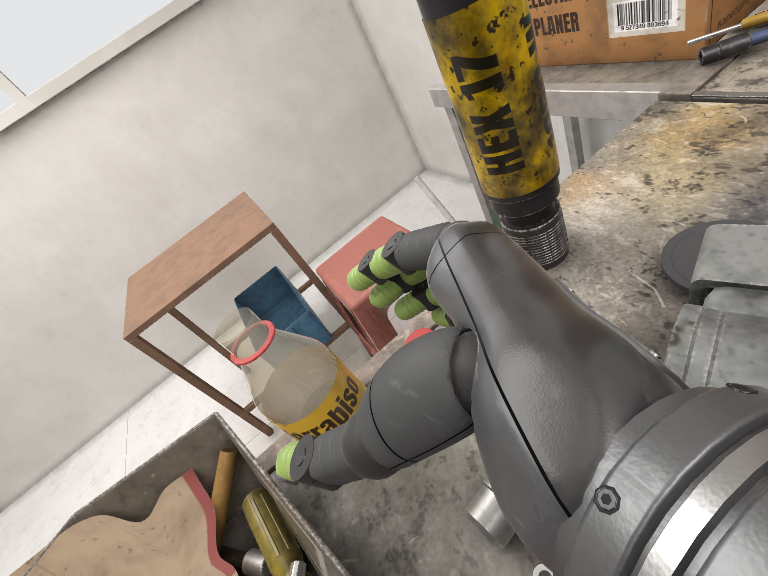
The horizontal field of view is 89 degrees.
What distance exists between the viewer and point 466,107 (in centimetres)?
25.3

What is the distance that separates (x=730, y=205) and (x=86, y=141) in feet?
6.301

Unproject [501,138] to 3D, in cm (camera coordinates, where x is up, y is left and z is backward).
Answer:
(9.9, -7.8, -25.8)

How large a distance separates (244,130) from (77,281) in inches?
38.31

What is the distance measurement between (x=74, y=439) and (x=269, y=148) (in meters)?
1.740

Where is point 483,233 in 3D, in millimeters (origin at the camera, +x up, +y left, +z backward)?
(18, -33, -127)

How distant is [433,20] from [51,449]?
2.549 metres

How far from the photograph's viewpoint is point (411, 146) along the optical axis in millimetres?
2182

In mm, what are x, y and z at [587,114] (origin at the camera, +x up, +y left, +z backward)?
(271, -318, -608)

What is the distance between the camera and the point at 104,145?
1530mm

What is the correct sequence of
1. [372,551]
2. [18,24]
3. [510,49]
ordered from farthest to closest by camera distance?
[18,24] > [372,551] > [510,49]

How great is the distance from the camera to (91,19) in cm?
136.5

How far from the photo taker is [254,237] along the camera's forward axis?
111.6 cm

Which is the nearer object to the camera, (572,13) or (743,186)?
(743,186)

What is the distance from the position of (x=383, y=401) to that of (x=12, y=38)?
1.919 metres

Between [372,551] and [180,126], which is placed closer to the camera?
[372,551]

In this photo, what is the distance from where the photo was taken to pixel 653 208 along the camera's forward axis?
335 mm

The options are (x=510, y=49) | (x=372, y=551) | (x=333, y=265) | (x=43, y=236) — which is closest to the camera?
(x=510, y=49)

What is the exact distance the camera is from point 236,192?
1.836m

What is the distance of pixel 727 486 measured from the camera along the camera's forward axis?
5.1 cm

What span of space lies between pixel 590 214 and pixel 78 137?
183.1 cm

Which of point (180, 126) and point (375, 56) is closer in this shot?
point (180, 126)

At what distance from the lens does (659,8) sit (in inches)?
21.44
